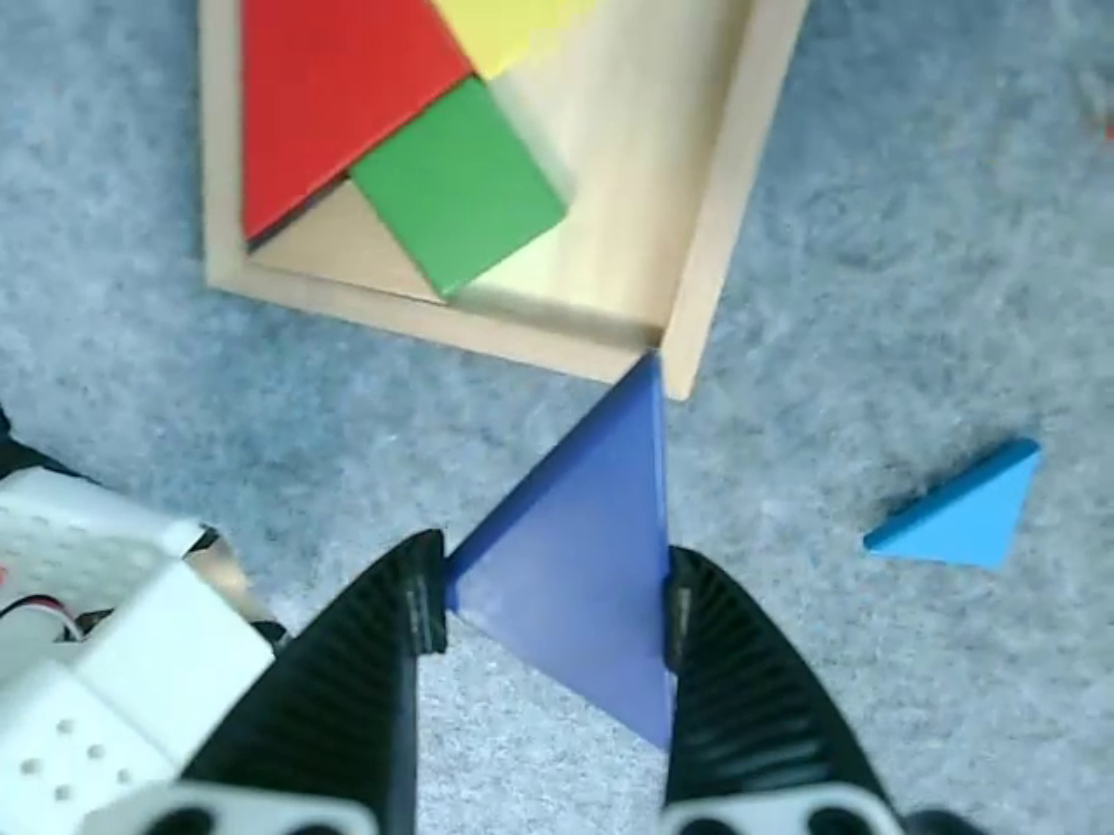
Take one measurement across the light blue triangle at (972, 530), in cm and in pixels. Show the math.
Actual span ≈ 2.6 cm
Edge pixels: (942, 482), (995, 566)
Span in pixels = √((995 - 942)² + (566 - 482)²) = 99 px
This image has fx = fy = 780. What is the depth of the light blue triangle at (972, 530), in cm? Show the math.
Depth = focal length × actual span / span in pixels = 780 × 2.6 / 99 = 20.5 cm
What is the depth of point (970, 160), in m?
0.170
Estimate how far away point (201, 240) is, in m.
0.194
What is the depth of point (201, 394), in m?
0.214
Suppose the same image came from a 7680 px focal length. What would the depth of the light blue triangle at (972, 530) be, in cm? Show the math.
Depth = focal length × actual span / span in pixels = 7680 × 2.6 / 99 = 201.7 cm
